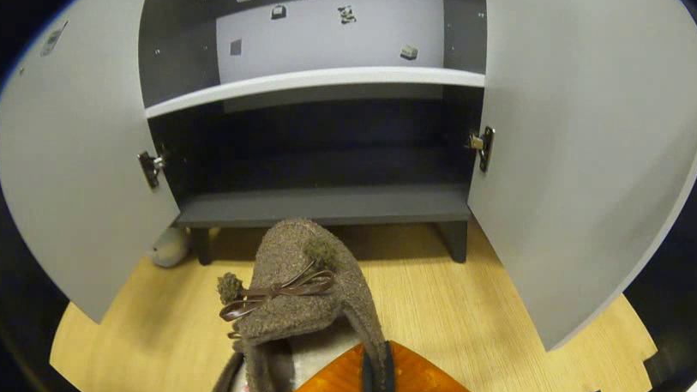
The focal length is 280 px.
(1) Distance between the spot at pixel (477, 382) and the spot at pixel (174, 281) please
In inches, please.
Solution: Looks like 22.9 in.
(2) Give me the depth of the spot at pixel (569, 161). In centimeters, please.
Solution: Around 15.6 cm.
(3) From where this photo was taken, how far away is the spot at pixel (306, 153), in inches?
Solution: I'd say 24.5 in.
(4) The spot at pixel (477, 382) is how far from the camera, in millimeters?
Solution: I'd say 250 mm.
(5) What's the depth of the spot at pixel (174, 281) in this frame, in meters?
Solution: 0.461 m, roughly.
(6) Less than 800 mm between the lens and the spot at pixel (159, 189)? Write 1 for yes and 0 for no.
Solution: 1
